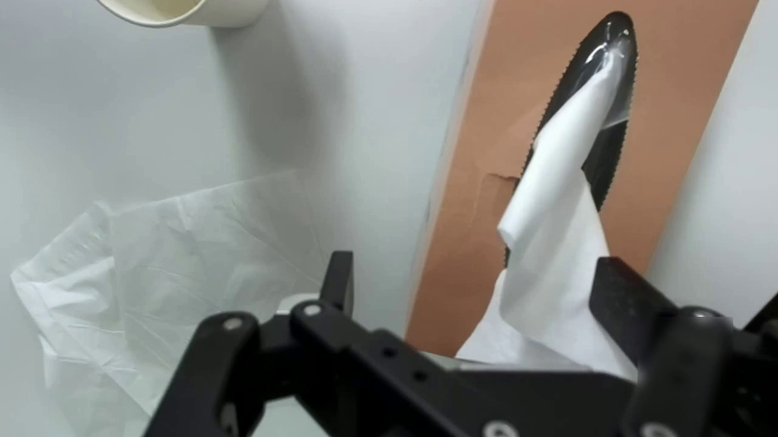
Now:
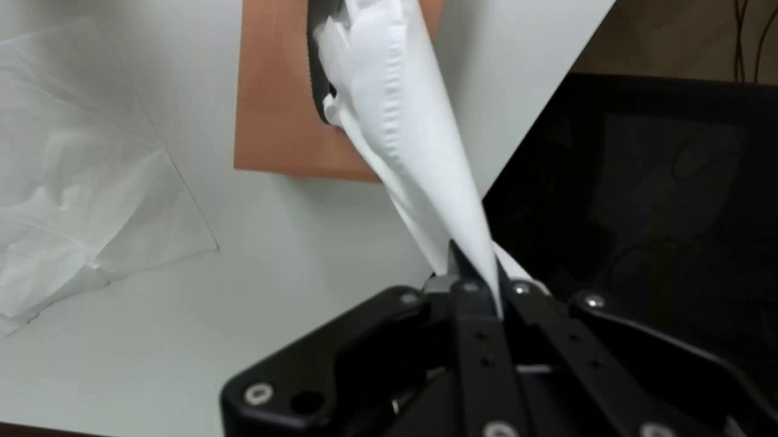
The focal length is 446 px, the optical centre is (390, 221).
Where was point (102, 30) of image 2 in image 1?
[301, 180]
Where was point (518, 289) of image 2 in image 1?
on the gripper
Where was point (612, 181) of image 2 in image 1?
out of view
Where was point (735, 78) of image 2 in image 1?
out of view
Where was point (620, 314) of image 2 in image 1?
on the gripper
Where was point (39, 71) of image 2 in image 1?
[243, 212]
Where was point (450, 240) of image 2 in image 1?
moved
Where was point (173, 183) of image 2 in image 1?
hidden
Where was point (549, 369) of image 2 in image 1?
on the gripper
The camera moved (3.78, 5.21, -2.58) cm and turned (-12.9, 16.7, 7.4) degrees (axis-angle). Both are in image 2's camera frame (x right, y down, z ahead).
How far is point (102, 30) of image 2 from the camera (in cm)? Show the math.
In image 1: (301, 180)
Lens distortion: small
With the camera's turn undone = (301, 180) rotated by (12.9, -16.7, -7.4) degrees = (132, 87)
Shift in y = 87 - 30 = 57 px
Pixels from centre = 87 - 221 = -134 px
Depth = (focal length * move down - pixels from centre * move ahead) / shift = (446 * 5.21 - (-134) * (-2.58)) / 57 = (2323.66 - 345.72) / 57 = 1977.94 / 57 = 34.7 cm
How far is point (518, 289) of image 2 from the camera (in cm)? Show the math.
In image 1: it moves with the camera, so can't triangulate
Estimated depth: about 12.6 cm
